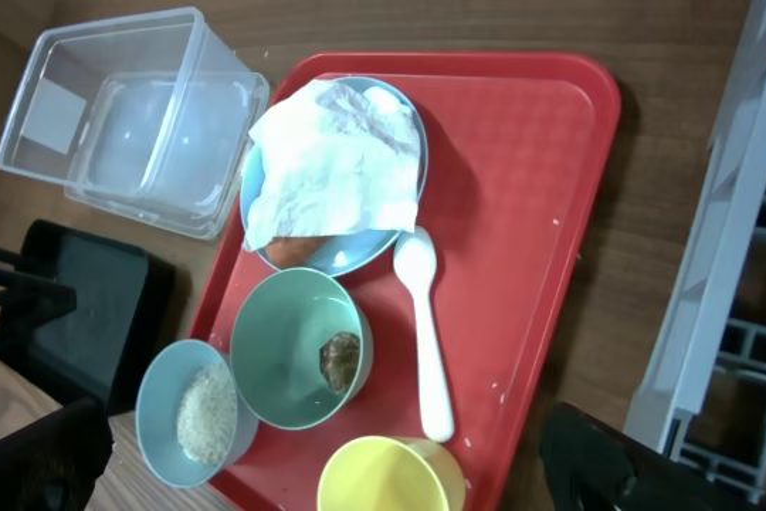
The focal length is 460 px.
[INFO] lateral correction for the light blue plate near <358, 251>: right
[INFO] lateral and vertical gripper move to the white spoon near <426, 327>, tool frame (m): right 0.075 and down 0.118
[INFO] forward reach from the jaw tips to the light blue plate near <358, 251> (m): 0.276
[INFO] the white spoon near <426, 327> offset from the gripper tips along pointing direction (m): 0.214
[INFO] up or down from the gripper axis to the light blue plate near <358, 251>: down
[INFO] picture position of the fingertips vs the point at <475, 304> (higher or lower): lower
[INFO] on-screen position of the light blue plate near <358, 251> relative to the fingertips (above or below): above
